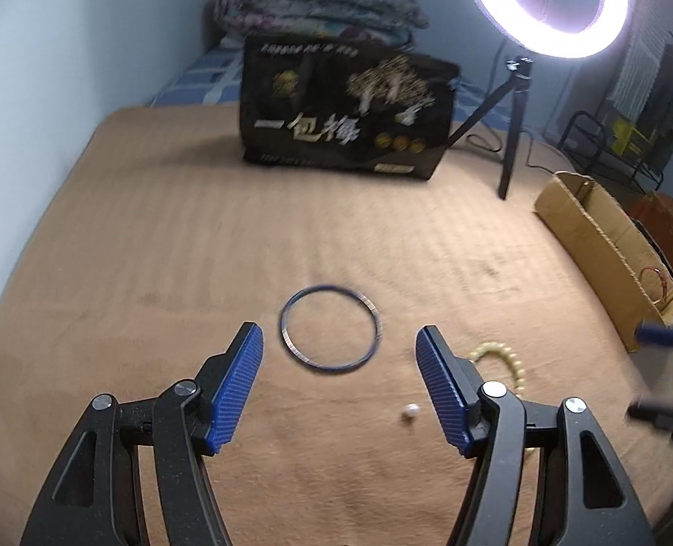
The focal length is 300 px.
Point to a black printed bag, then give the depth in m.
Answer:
(346,116), 0.287 m

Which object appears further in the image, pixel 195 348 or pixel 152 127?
pixel 152 127

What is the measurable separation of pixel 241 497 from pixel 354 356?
0.392 feet

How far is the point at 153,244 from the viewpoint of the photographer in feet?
0.74

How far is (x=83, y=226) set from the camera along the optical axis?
0.22 metres

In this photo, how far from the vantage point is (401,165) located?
0.32 m

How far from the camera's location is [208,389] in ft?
0.25

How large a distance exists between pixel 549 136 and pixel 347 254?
234.4cm

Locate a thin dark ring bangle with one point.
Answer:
(329, 328)

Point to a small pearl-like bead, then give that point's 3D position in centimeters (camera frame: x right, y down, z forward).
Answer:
[409, 411], at (4.7, 9.0, 17.6)

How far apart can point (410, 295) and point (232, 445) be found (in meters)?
0.17

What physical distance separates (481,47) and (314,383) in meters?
1.88

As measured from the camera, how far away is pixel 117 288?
0.633 feet

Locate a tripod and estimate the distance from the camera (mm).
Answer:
(514, 140), 327 mm

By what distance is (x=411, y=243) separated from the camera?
274 mm

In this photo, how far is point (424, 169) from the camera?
0.33 m

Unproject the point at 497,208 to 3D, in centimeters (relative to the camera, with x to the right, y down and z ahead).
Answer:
(20.6, -8.0, 33.9)

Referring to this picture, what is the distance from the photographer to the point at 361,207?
294 mm

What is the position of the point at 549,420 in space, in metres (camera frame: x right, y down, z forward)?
(0.062, 0.044, 0.064)

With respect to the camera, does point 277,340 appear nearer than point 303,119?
Yes

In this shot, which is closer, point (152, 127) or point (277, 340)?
point (277, 340)
